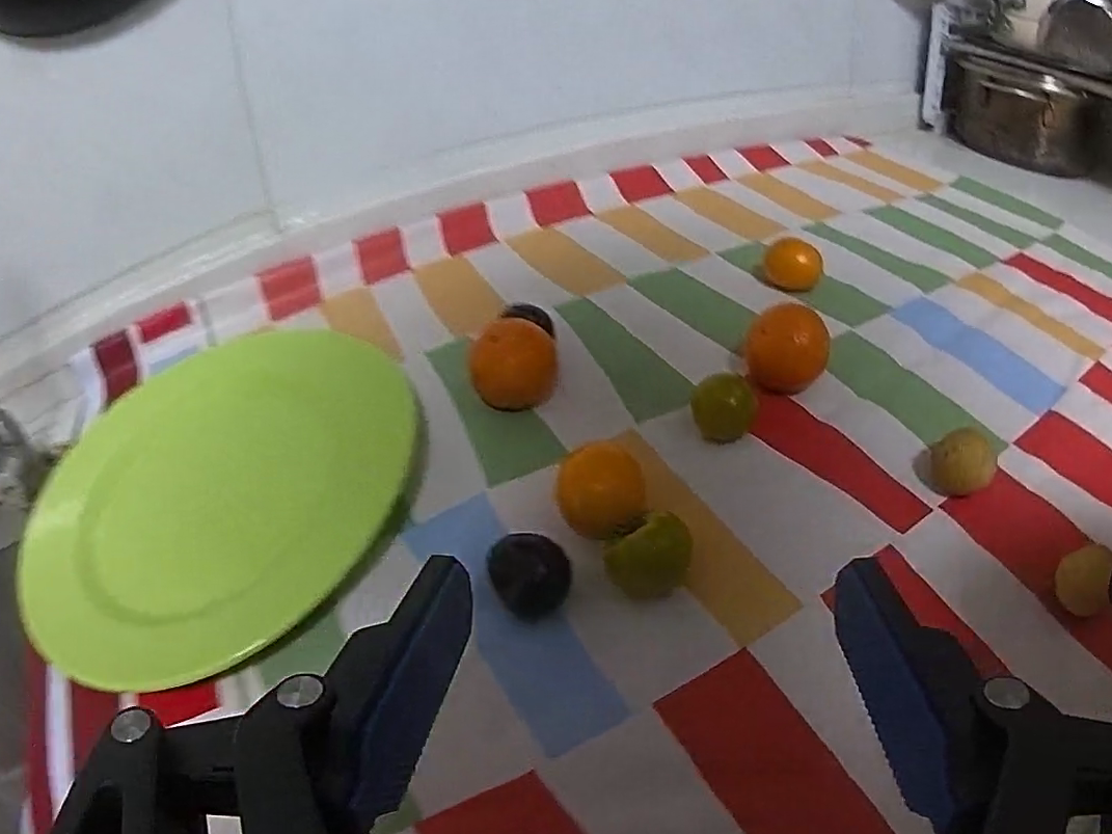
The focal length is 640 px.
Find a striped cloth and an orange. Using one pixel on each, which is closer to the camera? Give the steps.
Striped cloth: at (656, 828), depth ~ 14.6 cm
Orange: at (789, 345), depth ~ 27.5 cm
Compare the depths: 14.6 < 27.5
Closer: striped cloth
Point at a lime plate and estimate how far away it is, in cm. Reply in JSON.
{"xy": [223, 500], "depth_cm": 23.7}
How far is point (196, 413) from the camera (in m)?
0.281
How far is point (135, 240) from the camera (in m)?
0.315
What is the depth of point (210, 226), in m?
0.348
